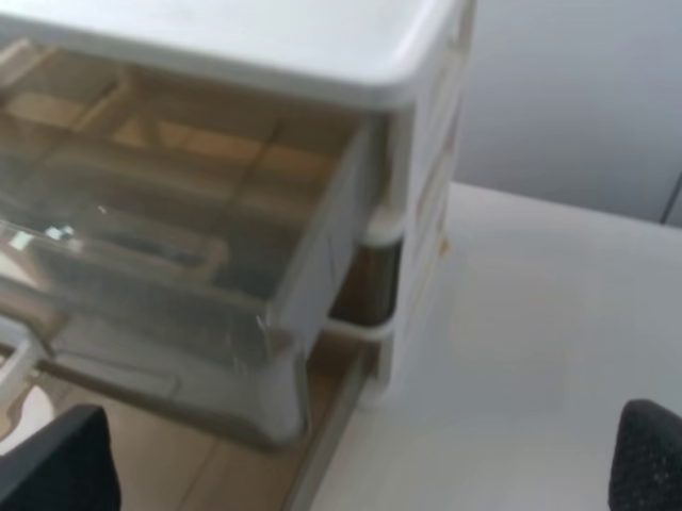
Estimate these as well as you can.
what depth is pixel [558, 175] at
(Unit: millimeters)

around 842 millimeters

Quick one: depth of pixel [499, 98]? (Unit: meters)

around 0.793 meters

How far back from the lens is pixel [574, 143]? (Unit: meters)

around 0.802 meters

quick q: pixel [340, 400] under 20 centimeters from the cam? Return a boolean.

false

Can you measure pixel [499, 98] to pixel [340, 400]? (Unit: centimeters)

around 50.9 centimeters

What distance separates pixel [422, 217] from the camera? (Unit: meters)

around 0.468 meters

